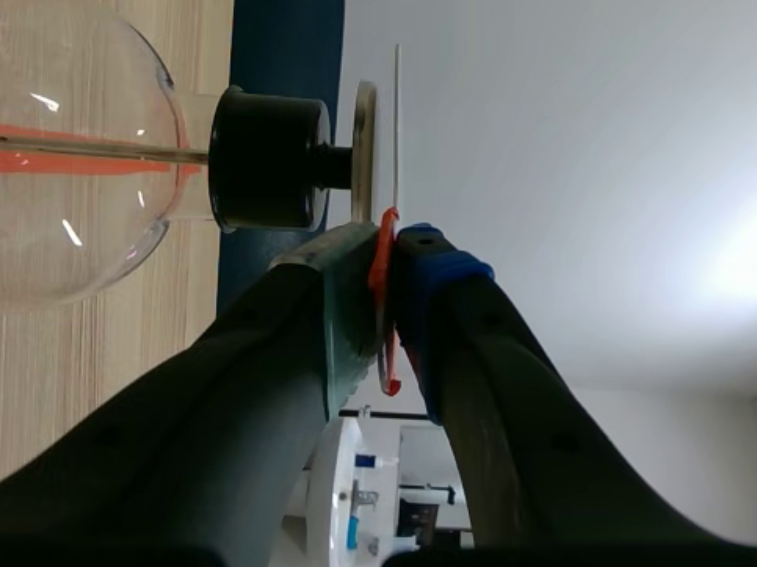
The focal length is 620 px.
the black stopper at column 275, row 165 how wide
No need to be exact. 4 centimetres.
